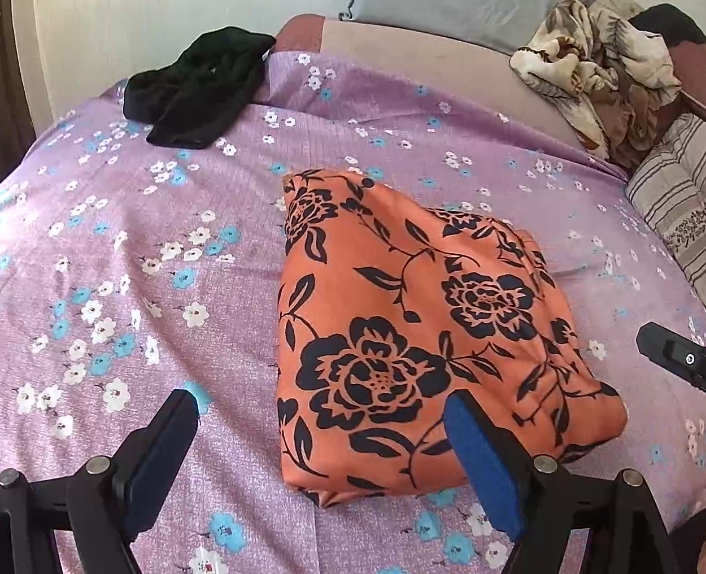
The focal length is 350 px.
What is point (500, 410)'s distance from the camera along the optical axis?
166mm

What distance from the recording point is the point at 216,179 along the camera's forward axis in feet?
1.334

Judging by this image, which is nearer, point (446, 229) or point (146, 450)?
point (146, 450)

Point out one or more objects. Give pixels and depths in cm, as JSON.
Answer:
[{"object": "purple bedsheet", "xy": [94, 306], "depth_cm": 23.9}, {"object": "black garment", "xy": [201, 94], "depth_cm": 47.8}]

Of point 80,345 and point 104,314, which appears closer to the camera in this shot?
point 80,345

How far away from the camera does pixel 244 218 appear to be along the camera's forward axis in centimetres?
35.3

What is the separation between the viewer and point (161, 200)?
0.362 m

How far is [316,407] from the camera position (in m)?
0.163

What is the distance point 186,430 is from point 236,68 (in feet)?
2.211

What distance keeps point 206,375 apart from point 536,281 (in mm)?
264

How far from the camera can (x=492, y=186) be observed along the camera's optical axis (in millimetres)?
493

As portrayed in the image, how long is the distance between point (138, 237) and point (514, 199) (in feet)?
1.654

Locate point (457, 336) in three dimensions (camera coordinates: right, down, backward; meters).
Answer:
(0.068, 0.032, -0.218)

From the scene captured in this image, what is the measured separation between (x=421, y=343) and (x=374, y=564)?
0.134 metres

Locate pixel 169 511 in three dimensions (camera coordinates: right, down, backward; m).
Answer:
(-0.102, 0.129, -0.147)

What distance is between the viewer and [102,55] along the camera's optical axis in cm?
64.2

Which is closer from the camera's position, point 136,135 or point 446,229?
point 446,229

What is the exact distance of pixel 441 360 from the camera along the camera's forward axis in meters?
0.190
